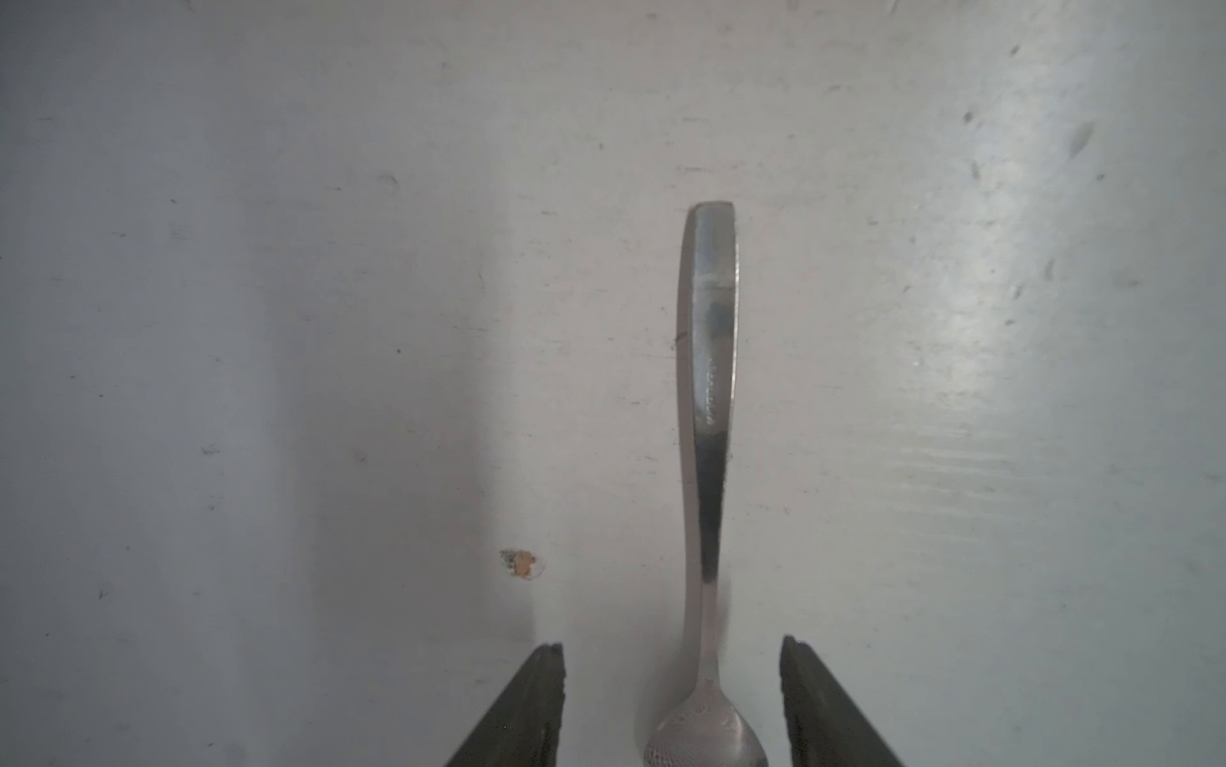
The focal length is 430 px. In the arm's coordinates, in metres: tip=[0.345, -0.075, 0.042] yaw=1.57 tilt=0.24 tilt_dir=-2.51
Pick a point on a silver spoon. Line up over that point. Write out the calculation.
Silver spoon: pixel (704, 736)
Where the gripper would land: (666, 572)
Offset right in the image ≈ 0.012 m
Offset up in the image ≈ -0.047 m
Image right, in the arm's axes = (cos(yaw), sin(yaw)) = (cos(1.57), sin(1.57)) = (0.001, 1.000)
Image up, in the arm's axes = (-sin(yaw), cos(yaw)) = (-1.000, 0.001)
Move = offset right × image right + offset up × image up = 0.012 × (0.001, 1.000) + (-0.047) × (-1.000, 0.001) = (0.047, 0.012) m
Goal = tip + move = (0.345, -0.075) + (0.047, 0.012) = (0.392, -0.063) m
Distance to move = √(0.047² + 0.012²) = 0.049 m
Already lined up (within 0.02 m)? 0.049 ≥ 0.02, so no
